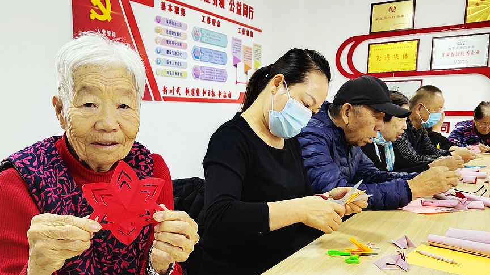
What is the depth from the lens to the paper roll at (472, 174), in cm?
244.0
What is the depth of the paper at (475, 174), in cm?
244.0
